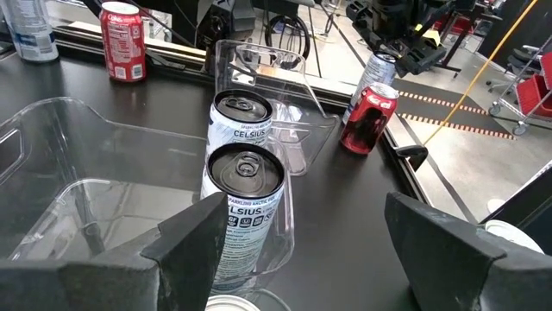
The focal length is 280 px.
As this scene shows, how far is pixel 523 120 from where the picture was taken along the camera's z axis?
3150 millimetres

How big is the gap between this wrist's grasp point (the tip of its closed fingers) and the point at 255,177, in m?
0.086

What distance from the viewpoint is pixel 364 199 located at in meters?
0.441

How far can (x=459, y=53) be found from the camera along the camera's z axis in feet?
16.664

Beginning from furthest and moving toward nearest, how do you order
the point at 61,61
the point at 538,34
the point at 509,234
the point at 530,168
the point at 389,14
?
the point at 538,34 → the point at 530,168 → the point at 61,61 → the point at 389,14 → the point at 509,234

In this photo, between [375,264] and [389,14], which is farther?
[389,14]

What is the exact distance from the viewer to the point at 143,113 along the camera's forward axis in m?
0.461

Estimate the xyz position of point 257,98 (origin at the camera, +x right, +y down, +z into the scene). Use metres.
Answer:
(-0.022, -0.054, 0.265)

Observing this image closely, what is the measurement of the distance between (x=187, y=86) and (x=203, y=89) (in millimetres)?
30

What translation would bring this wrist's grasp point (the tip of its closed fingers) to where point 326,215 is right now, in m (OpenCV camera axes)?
(0.054, 0.066, 0.287)

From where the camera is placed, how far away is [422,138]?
249.4 cm

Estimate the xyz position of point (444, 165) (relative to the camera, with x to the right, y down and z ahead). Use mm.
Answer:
(1330, 76, 2250)

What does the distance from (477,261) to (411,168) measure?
485mm

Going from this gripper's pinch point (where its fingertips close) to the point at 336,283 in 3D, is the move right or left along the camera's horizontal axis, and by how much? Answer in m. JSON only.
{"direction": "right", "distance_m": 0.054}

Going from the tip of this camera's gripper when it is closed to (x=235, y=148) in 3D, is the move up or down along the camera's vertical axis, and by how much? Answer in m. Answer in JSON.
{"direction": "up", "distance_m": 0.024}

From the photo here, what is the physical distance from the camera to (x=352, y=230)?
38.7 cm

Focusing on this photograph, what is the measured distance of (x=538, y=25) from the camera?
3465mm

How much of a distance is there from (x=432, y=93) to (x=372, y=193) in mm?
3586

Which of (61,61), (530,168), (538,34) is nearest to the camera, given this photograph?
(61,61)

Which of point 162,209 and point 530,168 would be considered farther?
point 530,168

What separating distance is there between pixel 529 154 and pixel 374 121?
3325mm

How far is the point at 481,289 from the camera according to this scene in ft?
0.199

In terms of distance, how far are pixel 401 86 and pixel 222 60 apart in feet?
10.780

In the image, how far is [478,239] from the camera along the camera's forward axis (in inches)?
2.61

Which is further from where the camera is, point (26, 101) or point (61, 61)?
point (61, 61)

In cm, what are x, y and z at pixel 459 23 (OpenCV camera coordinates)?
(275.8, -204.3, 426.4)

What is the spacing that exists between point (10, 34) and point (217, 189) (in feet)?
2.004
